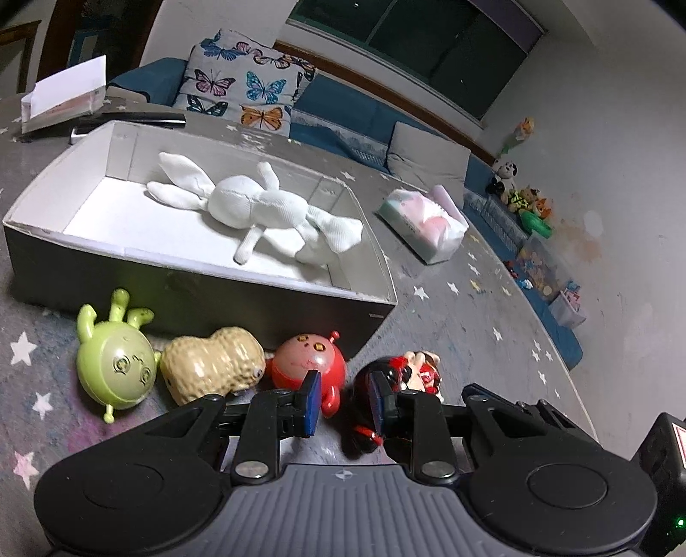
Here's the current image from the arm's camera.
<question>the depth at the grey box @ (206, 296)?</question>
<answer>About 6.9 inches</answer>
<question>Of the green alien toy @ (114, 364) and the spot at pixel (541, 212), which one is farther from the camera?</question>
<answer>The spot at pixel (541, 212)</answer>
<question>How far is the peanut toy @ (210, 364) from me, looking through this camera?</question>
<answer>About 6.5 inches</answer>
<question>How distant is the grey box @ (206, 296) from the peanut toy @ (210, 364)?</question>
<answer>About 1.6 inches</answer>
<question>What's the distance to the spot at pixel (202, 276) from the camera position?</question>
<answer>About 6.4 inches</answer>
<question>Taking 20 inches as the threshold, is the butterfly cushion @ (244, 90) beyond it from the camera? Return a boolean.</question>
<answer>True</answer>
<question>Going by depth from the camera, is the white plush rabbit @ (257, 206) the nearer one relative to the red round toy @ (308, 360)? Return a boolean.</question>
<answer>False</answer>
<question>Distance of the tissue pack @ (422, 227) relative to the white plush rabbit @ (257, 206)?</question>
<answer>About 10.2 inches</answer>
